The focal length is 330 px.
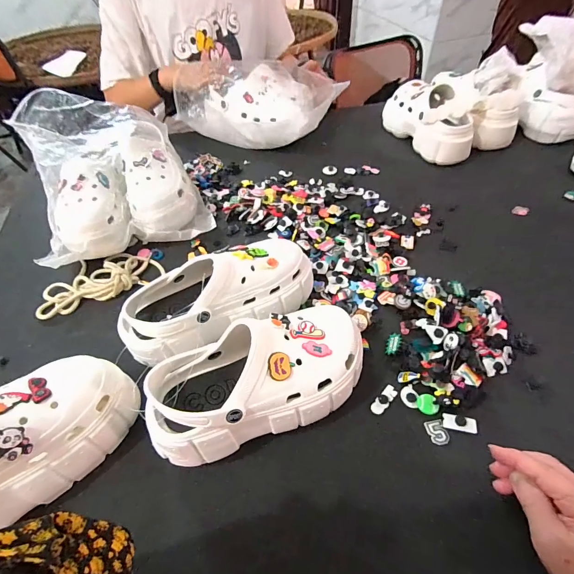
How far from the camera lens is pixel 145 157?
0.571 m

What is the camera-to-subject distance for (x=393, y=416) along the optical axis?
1.203 ft

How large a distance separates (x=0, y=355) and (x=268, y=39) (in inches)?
41.69

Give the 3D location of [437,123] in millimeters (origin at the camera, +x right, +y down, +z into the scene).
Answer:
(303, -323, 706)

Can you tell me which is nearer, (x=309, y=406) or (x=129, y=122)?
(x=309, y=406)

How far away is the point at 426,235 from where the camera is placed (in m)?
0.581

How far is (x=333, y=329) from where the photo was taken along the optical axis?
13.99 inches

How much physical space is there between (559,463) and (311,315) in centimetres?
26.1

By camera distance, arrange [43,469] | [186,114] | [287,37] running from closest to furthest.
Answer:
[43,469]
[186,114]
[287,37]

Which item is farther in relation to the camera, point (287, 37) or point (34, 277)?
point (287, 37)

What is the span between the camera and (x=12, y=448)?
27.9 centimetres

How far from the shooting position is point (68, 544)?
138mm

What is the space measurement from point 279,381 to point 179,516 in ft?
0.559

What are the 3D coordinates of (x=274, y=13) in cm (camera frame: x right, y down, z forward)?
(-3.6, -76.5, 101.9)

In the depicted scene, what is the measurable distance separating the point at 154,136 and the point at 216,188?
0.460 feet

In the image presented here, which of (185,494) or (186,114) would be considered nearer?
(185,494)

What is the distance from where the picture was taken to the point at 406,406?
374 millimetres

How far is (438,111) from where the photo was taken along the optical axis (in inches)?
28.02

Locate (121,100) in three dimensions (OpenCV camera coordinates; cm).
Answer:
(-42.6, -47.4, 90.6)

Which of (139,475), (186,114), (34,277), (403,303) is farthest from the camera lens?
(186,114)

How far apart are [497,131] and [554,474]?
0.702 meters

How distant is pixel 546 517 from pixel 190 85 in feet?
3.147

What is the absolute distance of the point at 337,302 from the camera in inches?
18.68
